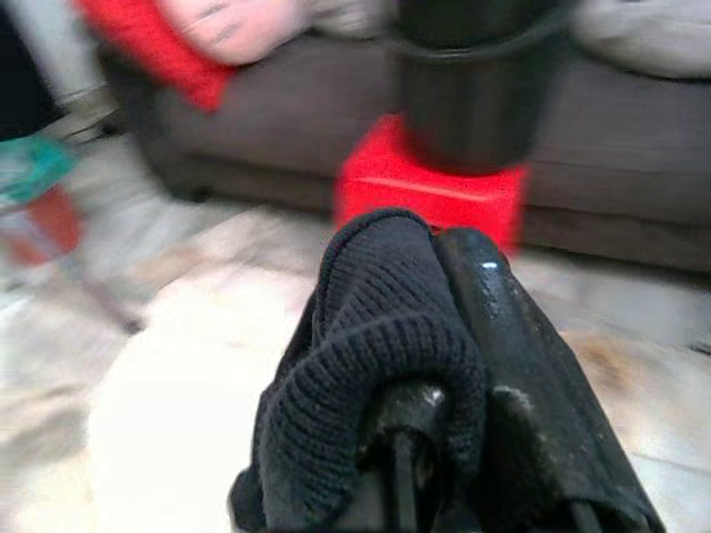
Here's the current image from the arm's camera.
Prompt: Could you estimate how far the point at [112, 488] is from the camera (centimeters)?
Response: Around 80.0 cm.

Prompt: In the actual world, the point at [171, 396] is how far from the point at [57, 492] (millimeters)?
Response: ~236 mm

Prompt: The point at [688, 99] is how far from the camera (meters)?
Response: It's about 0.865 m away.

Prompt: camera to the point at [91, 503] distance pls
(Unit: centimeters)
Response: Around 78.4 cm.

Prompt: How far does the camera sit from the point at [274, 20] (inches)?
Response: 41.5 in or so.

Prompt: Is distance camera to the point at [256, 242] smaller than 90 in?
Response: Yes

